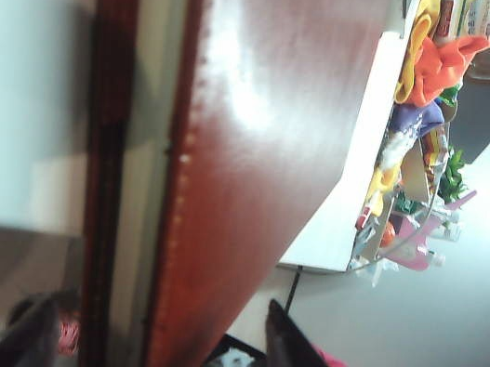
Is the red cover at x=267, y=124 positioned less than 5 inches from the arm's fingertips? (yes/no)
yes
